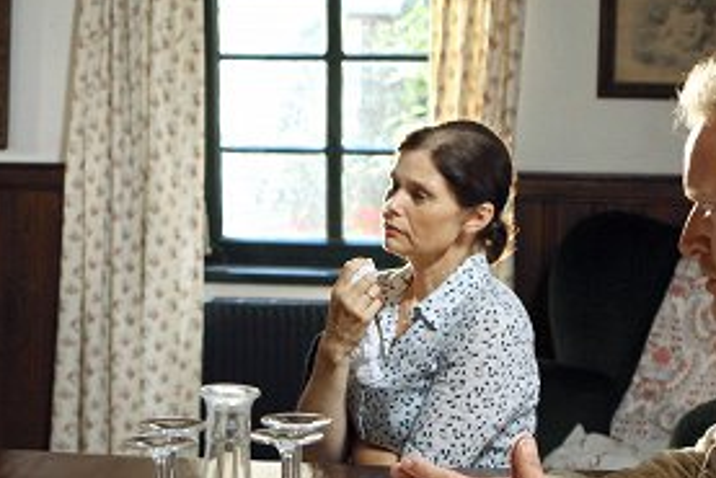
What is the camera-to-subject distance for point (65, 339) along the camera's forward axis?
5565 millimetres

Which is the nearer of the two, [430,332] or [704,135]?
[704,135]

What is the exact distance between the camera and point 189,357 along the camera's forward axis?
5521 millimetres

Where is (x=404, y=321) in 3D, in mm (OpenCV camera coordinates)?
(88, 159, 3016)

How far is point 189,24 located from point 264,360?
4.04 ft

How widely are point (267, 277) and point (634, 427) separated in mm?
1803

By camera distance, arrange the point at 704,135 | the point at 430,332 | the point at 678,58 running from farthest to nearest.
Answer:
1. the point at 678,58
2. the point at 430,332
3. the point at 704,135

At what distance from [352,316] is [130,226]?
9.20 ft

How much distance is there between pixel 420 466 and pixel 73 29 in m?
4.30

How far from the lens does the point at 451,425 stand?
9.22 ft

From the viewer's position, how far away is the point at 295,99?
5950 millimetres

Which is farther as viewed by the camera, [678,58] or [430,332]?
[678,58]

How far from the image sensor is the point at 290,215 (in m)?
6.00

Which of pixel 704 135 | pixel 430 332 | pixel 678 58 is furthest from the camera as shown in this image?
pixel 678 58

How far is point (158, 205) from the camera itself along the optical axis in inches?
216

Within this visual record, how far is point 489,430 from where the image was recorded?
281cm

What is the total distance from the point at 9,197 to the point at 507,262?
5.95 feet

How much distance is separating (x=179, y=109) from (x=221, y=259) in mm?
724

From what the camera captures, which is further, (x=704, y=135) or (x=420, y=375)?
(x=420, y=375)

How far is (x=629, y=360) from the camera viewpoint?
185 inches

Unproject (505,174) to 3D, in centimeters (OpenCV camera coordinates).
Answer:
(29, -13, 311)

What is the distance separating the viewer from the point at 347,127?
5.93 metres

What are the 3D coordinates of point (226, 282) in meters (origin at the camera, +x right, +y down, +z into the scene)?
(-0.49, 0.16, 5.79)
